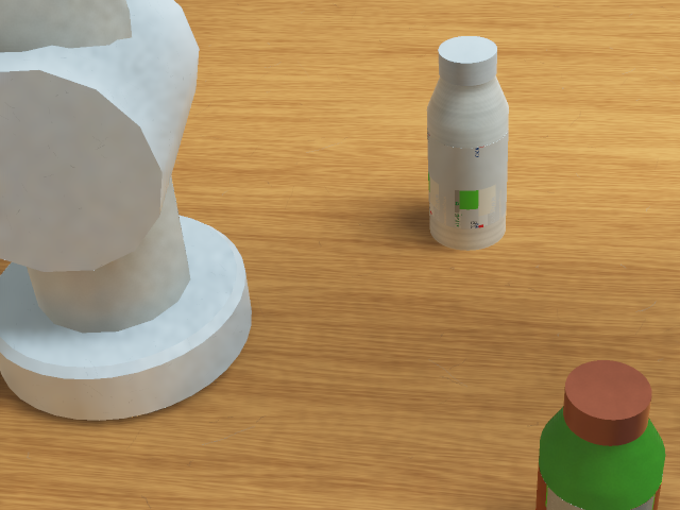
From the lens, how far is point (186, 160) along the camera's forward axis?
716 mm

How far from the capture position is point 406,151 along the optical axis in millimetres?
707

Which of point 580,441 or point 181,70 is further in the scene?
point 181,70

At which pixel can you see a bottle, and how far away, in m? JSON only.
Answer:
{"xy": [468, 147], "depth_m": 0.580}

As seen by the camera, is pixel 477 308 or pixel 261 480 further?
pixel 477 308

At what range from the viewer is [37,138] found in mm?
448

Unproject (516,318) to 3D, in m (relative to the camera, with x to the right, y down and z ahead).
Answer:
(0.091, 0.033, 0.574)

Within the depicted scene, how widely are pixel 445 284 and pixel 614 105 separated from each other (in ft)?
0.708

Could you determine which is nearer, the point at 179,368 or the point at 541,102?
the point at 179,368

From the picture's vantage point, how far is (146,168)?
17.91 inches

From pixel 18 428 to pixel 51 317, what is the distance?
56 millimetres

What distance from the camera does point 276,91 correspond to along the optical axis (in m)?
0.780

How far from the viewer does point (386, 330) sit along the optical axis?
1.879ft

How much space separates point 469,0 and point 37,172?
0.503 metres

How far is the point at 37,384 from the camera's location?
52.6 centimetres

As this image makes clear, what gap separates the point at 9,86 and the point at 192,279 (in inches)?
6.26

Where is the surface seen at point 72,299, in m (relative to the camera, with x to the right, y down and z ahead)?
(-0.125, 0.021, 0.521)

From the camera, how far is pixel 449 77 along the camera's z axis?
567 mm
